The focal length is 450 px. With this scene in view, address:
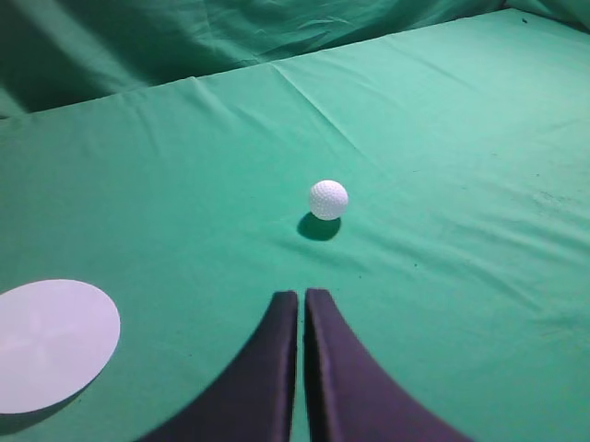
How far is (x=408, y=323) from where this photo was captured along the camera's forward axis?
1.213 ft

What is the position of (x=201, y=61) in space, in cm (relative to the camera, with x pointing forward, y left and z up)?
(74.8, 15.3, 23.8)

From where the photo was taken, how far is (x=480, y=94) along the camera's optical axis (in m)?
0.662

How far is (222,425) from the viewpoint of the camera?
6.3cm

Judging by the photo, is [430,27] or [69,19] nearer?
[69,19]

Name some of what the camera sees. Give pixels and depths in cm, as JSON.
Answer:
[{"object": "flat white plate", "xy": [51, 342], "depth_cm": 35.8}]

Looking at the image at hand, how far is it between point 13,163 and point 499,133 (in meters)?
0.603

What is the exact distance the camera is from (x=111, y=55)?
26.89 inches

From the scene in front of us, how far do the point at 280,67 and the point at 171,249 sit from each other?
1.374ft

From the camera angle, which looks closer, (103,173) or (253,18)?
(103,173)

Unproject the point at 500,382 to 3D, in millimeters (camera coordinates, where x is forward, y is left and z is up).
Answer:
(331, -148, -128)

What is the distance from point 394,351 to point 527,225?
0.677ft

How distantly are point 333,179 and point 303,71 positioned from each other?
0.939ft

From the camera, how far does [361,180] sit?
1.686ft

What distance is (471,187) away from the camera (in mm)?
499

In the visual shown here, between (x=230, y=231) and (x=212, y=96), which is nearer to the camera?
(x=230, y=231)

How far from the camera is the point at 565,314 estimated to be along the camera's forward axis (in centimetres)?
37.3

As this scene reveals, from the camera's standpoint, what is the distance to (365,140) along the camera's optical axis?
1.889 ft
